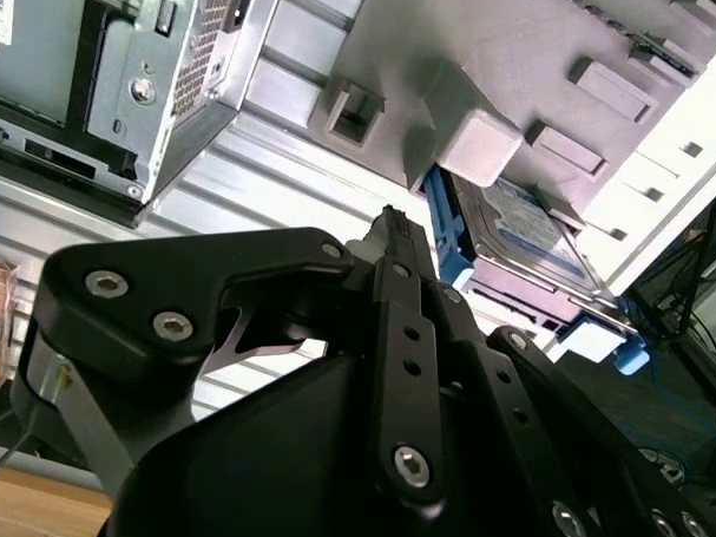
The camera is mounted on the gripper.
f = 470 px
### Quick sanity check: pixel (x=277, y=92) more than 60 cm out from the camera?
No

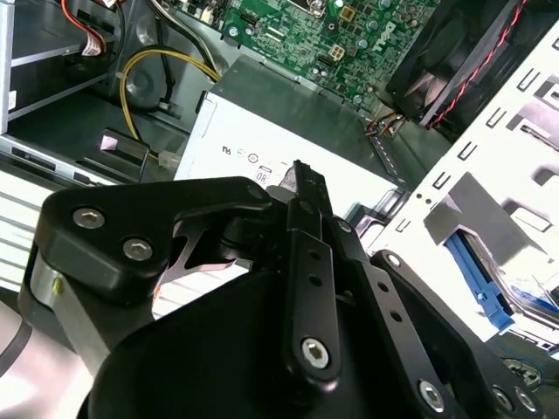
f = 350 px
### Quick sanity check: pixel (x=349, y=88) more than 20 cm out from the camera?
Yes

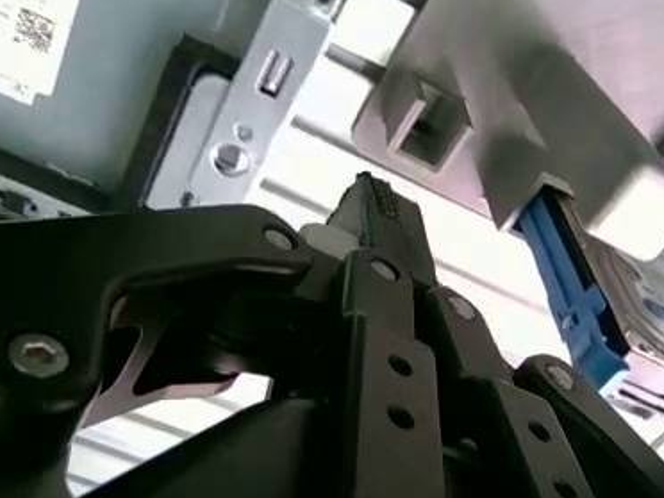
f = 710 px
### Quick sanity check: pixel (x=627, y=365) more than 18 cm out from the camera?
Yes

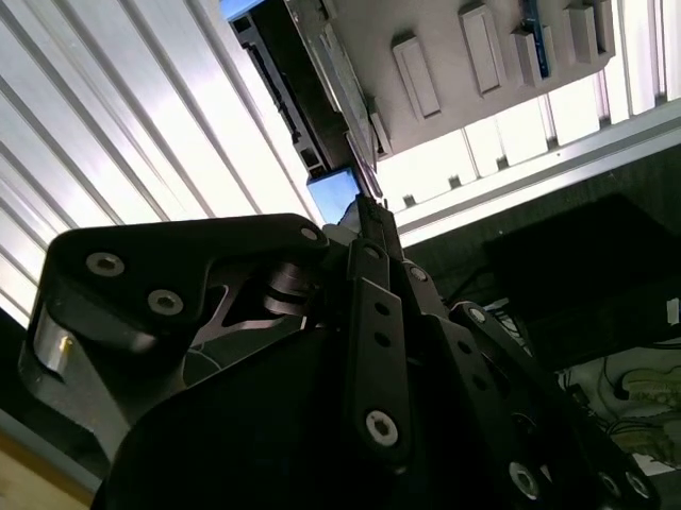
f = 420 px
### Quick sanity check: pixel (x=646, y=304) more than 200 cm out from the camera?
No

